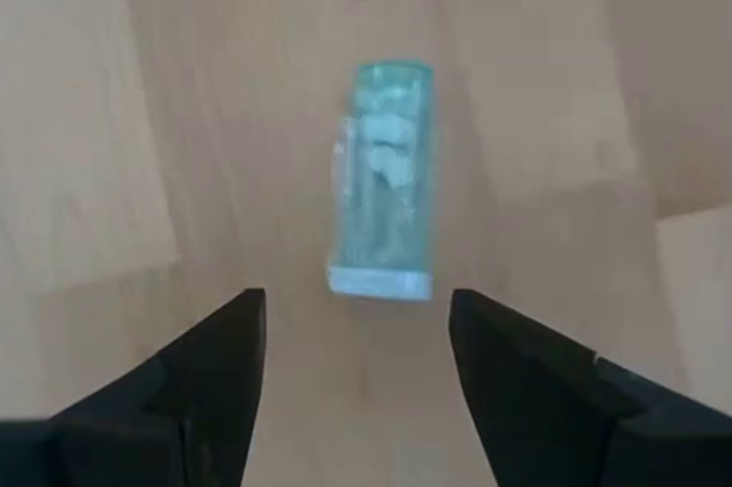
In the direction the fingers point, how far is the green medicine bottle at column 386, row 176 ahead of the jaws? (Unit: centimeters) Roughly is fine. I'd say 4 cm.
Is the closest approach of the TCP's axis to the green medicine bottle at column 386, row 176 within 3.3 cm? yes
